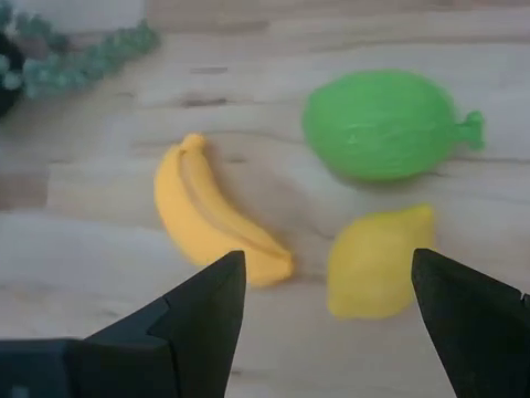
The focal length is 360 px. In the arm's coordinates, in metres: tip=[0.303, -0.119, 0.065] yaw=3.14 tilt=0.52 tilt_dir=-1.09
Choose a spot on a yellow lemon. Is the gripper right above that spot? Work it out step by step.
Yellow lemon: at (377, 262)
Going straight down, the gripper lands at: (348, 254)
Gap right in the picture ~ 0.011 m
Gap up in the picture ~ -0.003 m
Picture right, in the arm's axes = (cos(yaw), sin(yaw)) = (cos(3.14), sin(3.14)) = (-1.000, 0.002)
Picture up, in the arm's axes = (-sin(yaw), cos(yaw)) = (-0.002, -1.000)
Move = gap right * picture right + gap up * picture up = 0.011 * (-1.000, 0.002) + (-0.003) * (-0.002, -1.000) = (-0.011, 0.003) m
New position = tip + move = (0.303, -0.119) + (-0.011, 0.003) = (0.292, -0.116) m
Distance to move = sqrt((-0.011)**2 + 0.003**2) = 0.011 m
Lined up (within 0.02 m)? 0.011 < 0.02, so yes
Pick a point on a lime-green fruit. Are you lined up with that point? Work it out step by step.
Lime-green fruit: at (390, 125)
Going straight down, the gripper lands at: (348, 254)
Gap right in the picture ~ 0.018 m
Gap up in the picture ~ 0.052 m
Picture right, in the arm's axes = (cos(yaw), sin(yaw)) = (cos(3.14), sin(3.14)) = (-1.000, 0.002)
Picture up, in the arm's axes = (-sin(yaw), cos(yaw)) = (-0.002, -1.000)
Move = gap right * picture right + gap up * picture up = 0.018 * (-1.000, 0.002) + 0.052 * (-0.002, -1.000) = (-0.018, -0.052) m
New position = tip + move = (0.303, -0.119) + (-0.018, -0.052) = (0.285, -0.171) m
Distance to move = sqrt((-0.018)**2 + (-0.052)**2) = 0.055 m
Lined up (within 0.02 m)? 0.055 >= 0.02, so no
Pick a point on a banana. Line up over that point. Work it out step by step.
Banana: at (218, 216)
Going straight down, the gripper lands at: (348, 254)
Gap right in the picture ~ -0.066 m
Gap up in the picture ~ 0.017 m
Picture right, in the arm's axes = (cos(yaw), sin(yaw)) = (cos(3.14), sin(3.14)) = (-1.000, 0.002)
Picture up, in the arm's axes = (-sin(yaw), cos(yaw)) = (-0.002, -1.000)
Move = gap right * picture right + gap up * picture up = -0.066 * (-1.000, 0.002) + 0.017 * (-0.002, -1.000) = (0.066, -0.017) m
New position = tip + move = (0.303, -0.119) + (0.066, -0.017) = (0.369, -0.136) m
Distance to move = sqrt(0.066**2 + (-0.017)**2) = 0.068 m
Lined up before the move (within 0.02 m)? 0.068 >= 0.02, so no
